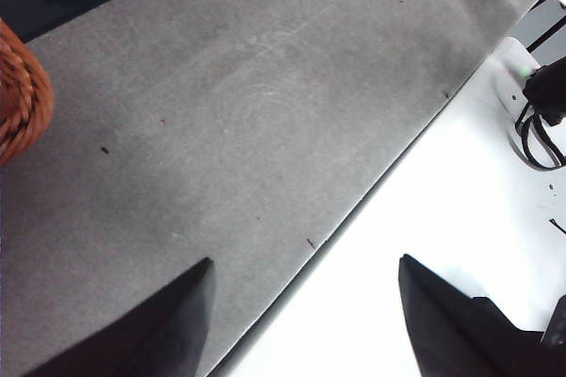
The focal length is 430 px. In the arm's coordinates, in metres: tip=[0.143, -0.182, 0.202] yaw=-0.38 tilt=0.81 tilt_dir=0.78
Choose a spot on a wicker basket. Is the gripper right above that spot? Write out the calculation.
Wicker basket: pixel (25, 89)
Spot straight below the gripper: (202, 303)
Offset right in the image ≈ -0.108 m
Offset up in the image ≈ 0.097 m
Image right, in the arm's axes = (cos(yaw), sin(yaw)) = (cos(-0.38), sin(-0.38)) = (0.929, -0.371)
Image up, in the arm's axes = (-sin(yaw), cos(yaw)) = (0.371, 0.929)
Move = offset right × image right + offset up × image up = -0.108 × (0.929, -0.371) + 0.097 × (0.371, 0.929) = (-0.064, 0.130) m
New position = tip + move = (0.143, -0.182) + (-0.064, 0.130) = (0.079, -0.052) m
Distance to move = √((-0.064)² + 0.130²) = 0.145 m
Lined up (within 0.02 m)? 0.145 ≥ 0.02, so no
